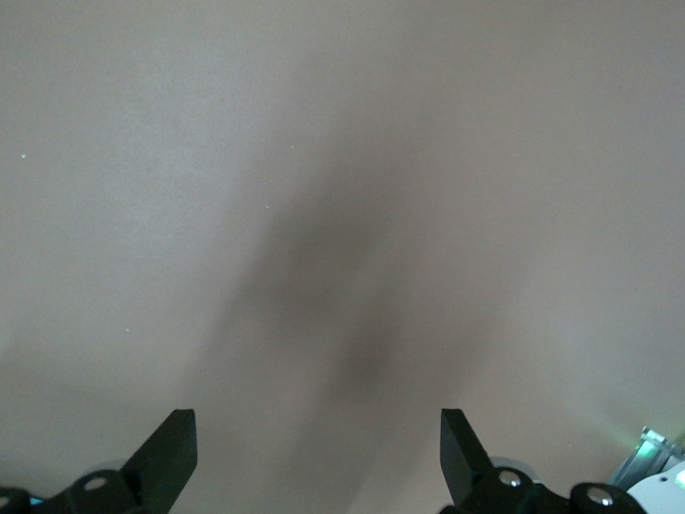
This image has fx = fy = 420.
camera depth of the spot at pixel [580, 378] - 46.0 cm
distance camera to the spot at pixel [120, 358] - 33.6 cm
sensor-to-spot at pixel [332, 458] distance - 40.2 cm
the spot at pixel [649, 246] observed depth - 44.7 cm
